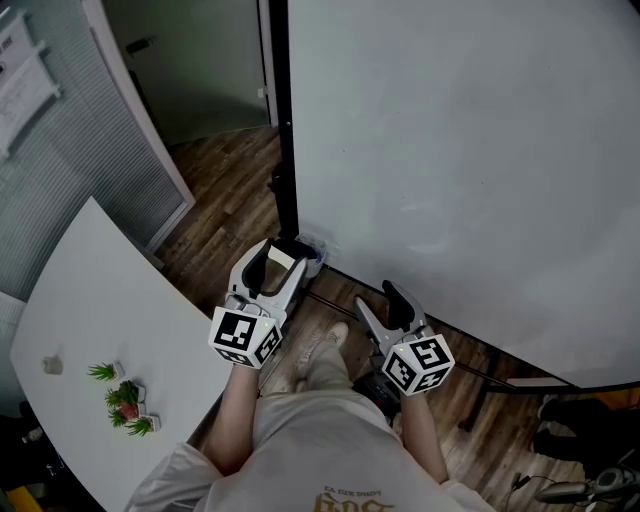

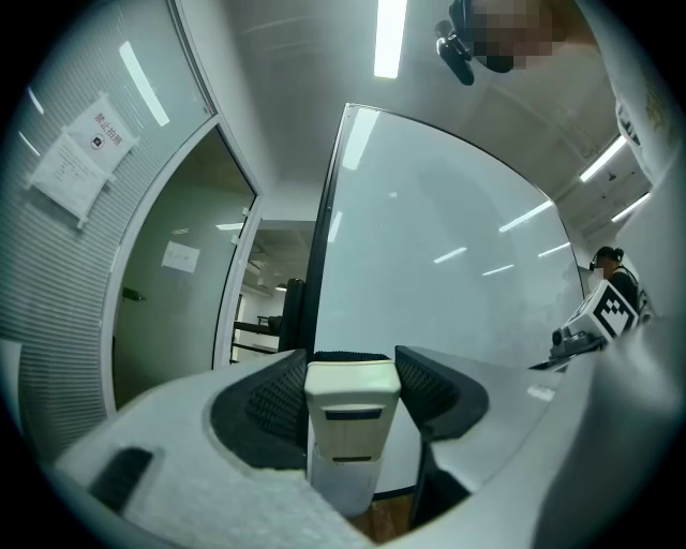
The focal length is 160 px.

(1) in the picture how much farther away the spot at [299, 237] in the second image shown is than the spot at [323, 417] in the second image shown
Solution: 93.6 inches farther.
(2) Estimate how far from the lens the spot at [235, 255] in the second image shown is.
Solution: 54.0 inches.
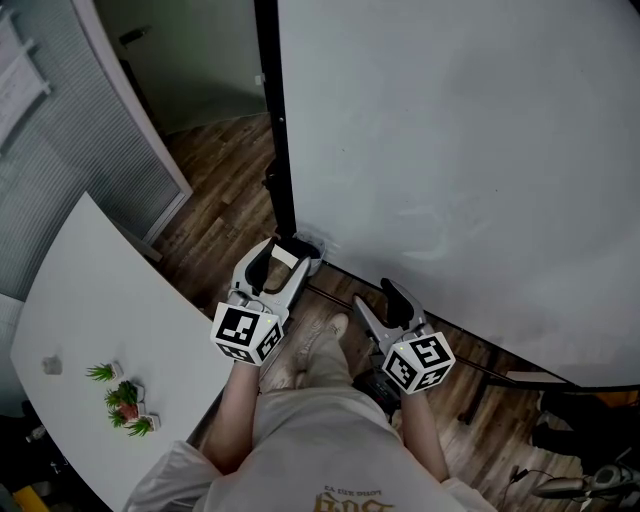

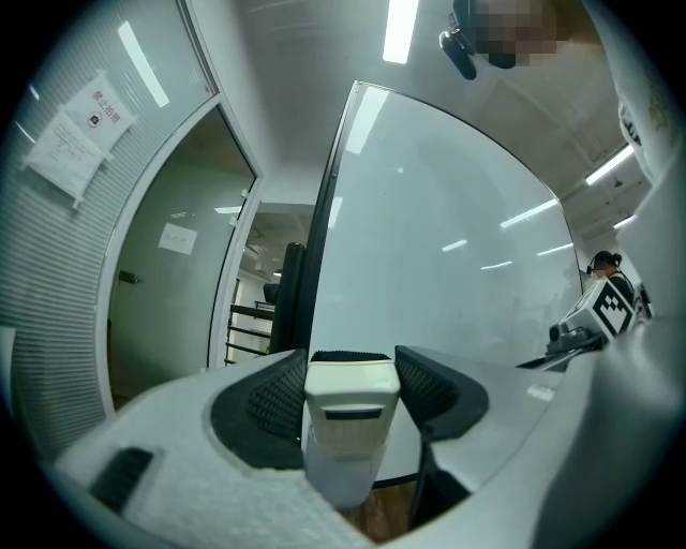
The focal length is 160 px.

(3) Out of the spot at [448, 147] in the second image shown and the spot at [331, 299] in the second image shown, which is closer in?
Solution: That's the spot at [331, 299] in the second image shown.
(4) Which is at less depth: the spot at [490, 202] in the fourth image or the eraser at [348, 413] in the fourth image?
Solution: The eraser at [348, 413] in the fourth image is closest.
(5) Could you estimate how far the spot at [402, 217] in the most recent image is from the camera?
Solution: Approximately 8.3 inches.
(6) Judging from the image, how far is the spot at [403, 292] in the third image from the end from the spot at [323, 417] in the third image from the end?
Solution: Around 6.9 inches.
